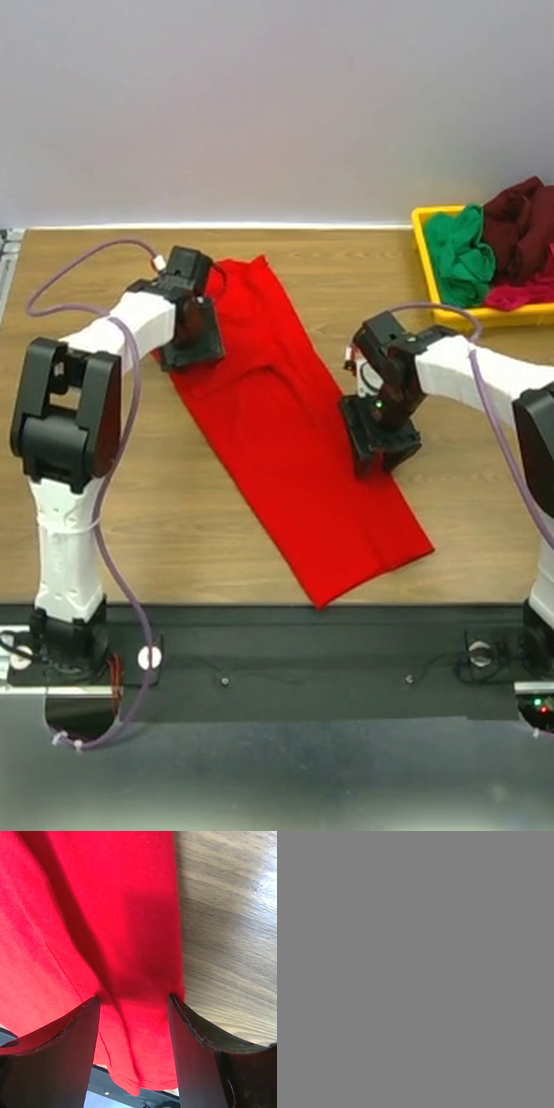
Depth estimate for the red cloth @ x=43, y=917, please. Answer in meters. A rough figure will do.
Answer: 0.12
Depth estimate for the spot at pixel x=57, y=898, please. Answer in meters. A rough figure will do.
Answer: 0.11
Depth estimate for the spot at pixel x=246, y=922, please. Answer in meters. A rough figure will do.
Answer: 0.10
